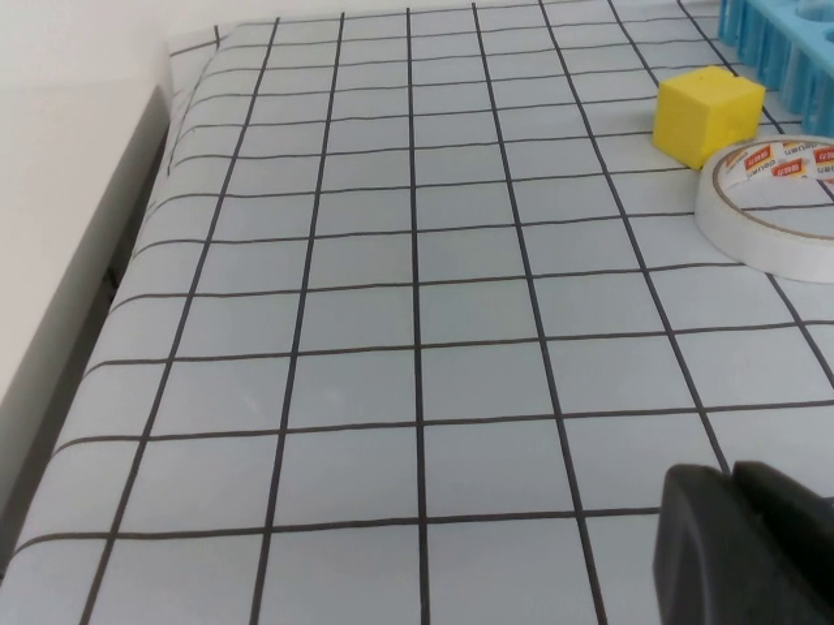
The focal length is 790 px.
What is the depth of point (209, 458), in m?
0.278
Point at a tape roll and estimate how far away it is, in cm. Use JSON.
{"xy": [776, 207], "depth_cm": 37.8}
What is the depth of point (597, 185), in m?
0.404
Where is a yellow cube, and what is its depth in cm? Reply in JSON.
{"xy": [704, 116], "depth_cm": 38.7}
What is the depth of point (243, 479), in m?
0.270
